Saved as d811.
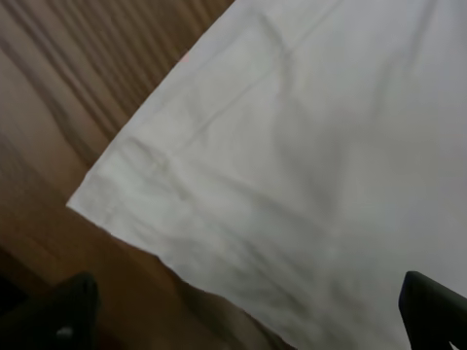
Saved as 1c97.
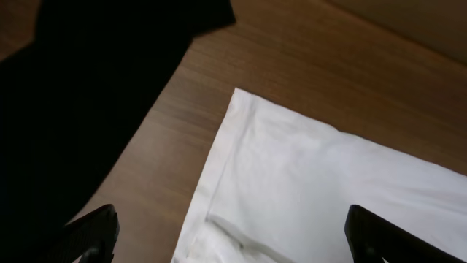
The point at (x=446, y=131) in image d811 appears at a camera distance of 18.7cm.
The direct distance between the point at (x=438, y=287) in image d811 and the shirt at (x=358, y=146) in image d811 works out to 12.6cm.
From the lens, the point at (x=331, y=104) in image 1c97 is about 33.4cm away.
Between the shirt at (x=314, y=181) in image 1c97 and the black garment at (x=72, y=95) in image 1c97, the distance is 34.1cm.
